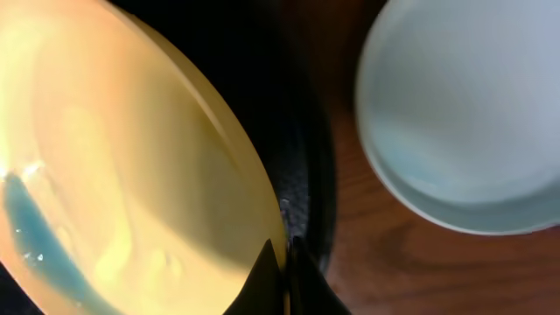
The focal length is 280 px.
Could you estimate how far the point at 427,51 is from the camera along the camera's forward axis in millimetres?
196

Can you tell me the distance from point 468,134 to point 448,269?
102mm

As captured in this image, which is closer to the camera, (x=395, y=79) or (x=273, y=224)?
(x=273, y=224)

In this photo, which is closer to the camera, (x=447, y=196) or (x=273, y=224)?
(x=273, y=224)

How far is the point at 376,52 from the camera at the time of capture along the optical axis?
0.192 meters

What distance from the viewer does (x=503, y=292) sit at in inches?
8.34

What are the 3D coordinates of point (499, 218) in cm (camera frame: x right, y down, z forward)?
(16.2, 4.5, 20.5)

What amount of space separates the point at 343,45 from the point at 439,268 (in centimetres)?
17.9

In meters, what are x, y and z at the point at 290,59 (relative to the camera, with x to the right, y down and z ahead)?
(0.009, -0.067, 0.196)

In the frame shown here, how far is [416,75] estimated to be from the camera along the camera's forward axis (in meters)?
0.199

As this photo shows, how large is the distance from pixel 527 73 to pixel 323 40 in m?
0.145

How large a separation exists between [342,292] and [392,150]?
11.3cm

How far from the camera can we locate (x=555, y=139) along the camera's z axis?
0.662ft

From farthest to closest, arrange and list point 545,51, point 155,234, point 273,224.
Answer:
point 545,51, point 155,234, point 273,224

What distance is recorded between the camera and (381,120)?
0.660ft

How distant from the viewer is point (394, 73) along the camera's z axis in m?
0.198

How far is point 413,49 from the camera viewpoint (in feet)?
0.643

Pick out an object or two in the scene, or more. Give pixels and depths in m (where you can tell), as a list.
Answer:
- yellow plate [122,166]
- pale mint-white plate [464,114]: 0.201 m
